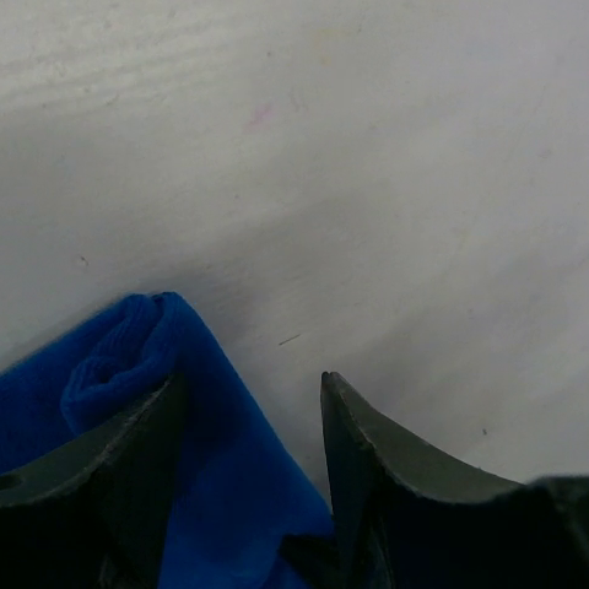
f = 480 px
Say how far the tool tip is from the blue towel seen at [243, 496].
5.7 cm
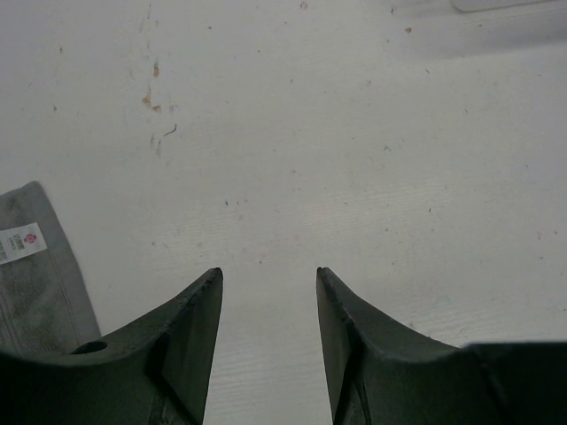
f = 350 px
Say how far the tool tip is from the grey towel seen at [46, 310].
26.6 cm
